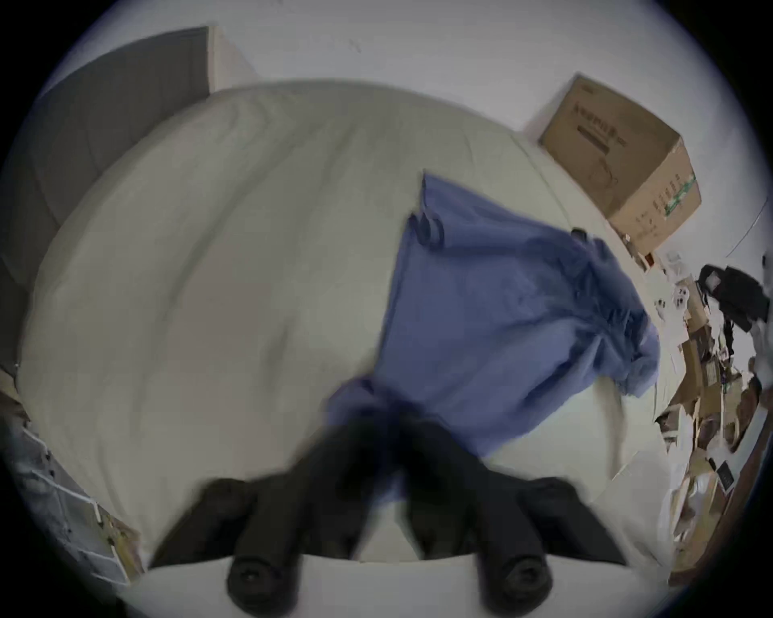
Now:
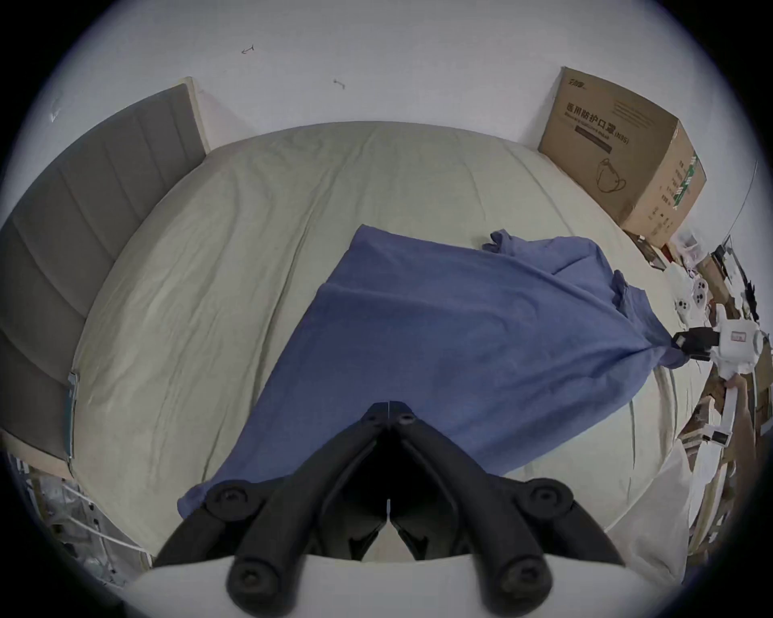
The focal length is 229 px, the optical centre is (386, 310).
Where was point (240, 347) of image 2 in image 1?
[200, 221]
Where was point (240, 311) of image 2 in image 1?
[211, 194]
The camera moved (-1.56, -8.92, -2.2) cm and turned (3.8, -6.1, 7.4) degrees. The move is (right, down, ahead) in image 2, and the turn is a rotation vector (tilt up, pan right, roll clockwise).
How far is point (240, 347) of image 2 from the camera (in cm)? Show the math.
Same point in image 1: (200, 221)
Lens distortion: too large to triangulate
Depth by eye ≈ 20.4 cm
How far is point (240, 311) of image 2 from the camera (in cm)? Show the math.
Same point in image 1: (211, 194)
Lens distortion: too large to triangulate
Depth by eye ≈ 22.6 cm
